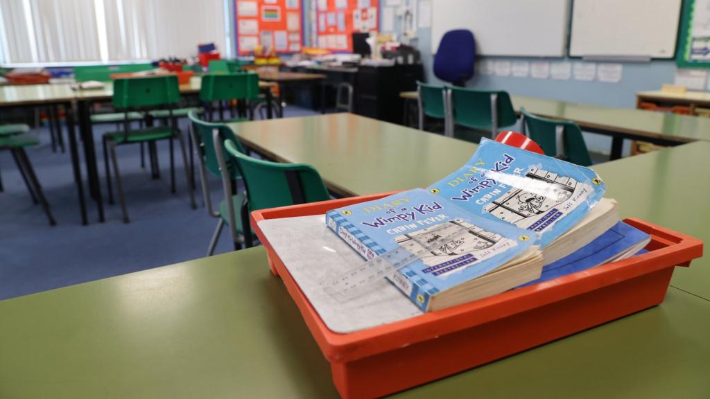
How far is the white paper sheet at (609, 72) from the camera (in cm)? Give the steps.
Edge pixels: (596, 73), (622, 73)
Actual size ≈ 23.2 cm
Size in pixels = 622 - 596 = 26 px
Focal length ≈ 500 px
Distance = focal length · actual size / size in pixels = 500 · 23.2 / 26 = 446.2 cm
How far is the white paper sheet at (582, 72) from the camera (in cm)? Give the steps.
Edge pixels: (572, 71), (596, 71)
Actual size ≈ 22.7 cm
Size in pixels = 596 - 572 = 24 px
Distance = focal length · actual size / size in pixels = 500 · 22.7 / 24 = 472.9 cm
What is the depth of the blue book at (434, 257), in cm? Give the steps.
Edge pixels: (326, 215), (542, 265)
Actual size ≈ 26.1 cm
Size in pixels = √((542 - 326)² + (265 - 215)²) = 222 px
Distance = focal length · actual size / size in pixels = 500 · 26.1 / 222 = 58.8 cm
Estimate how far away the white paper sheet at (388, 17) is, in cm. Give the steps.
Edge pixels: (387, 6), (386, 32)
Actual size ≈ 37.8 cm
Size in pixels = √((387 - 386)² + (32 - 6)²) = 26 px
Distance = focal length · actual size / size in pixels = 500 · 37.8 / 26 = 726.9 cm
